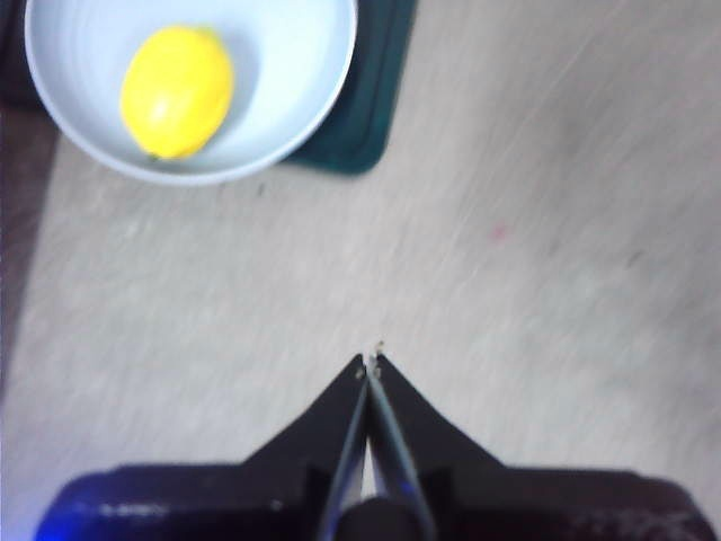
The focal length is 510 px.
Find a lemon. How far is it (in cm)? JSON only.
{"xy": [176, 91], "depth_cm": 27.7}
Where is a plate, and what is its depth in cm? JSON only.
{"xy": [287, 68], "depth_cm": 32.6}
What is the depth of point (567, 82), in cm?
33.6
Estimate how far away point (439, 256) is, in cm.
33.1
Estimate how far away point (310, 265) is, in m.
0.33
